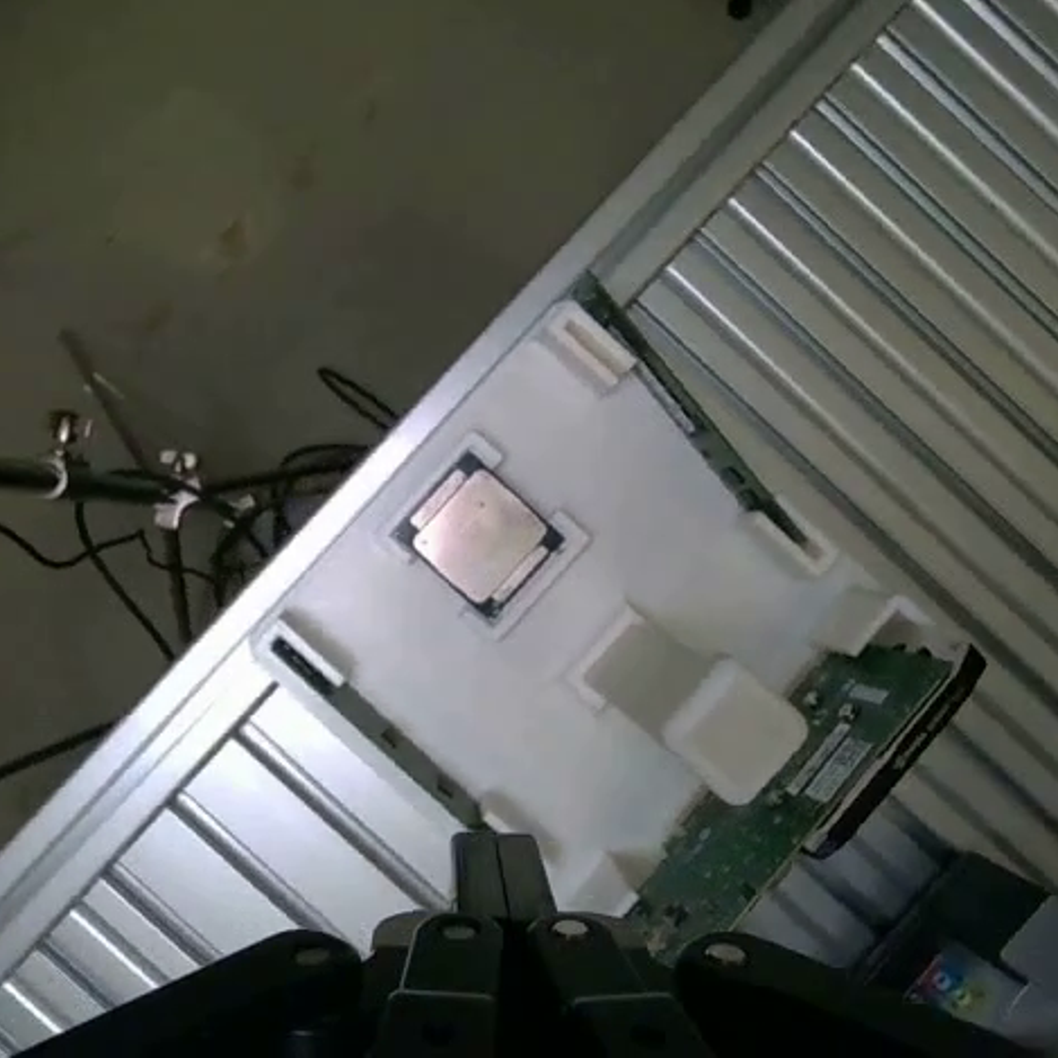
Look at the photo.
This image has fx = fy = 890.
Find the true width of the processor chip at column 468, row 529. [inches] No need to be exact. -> 2
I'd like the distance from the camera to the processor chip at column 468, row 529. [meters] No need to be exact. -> 0.35
